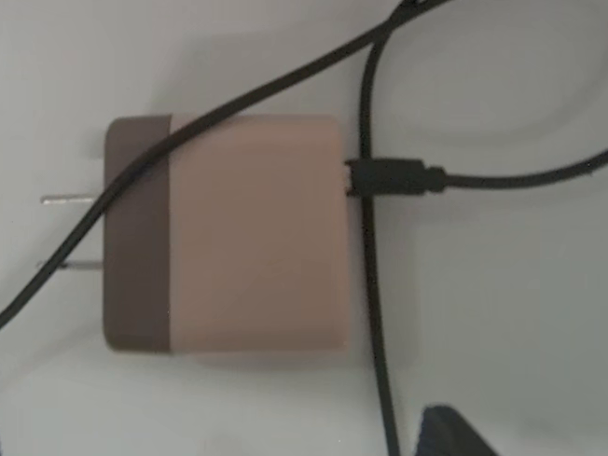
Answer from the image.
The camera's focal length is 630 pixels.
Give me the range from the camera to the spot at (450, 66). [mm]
About 147 millimeters
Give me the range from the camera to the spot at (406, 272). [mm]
About 148 millimeters
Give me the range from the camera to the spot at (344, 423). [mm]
About 148 millimeters
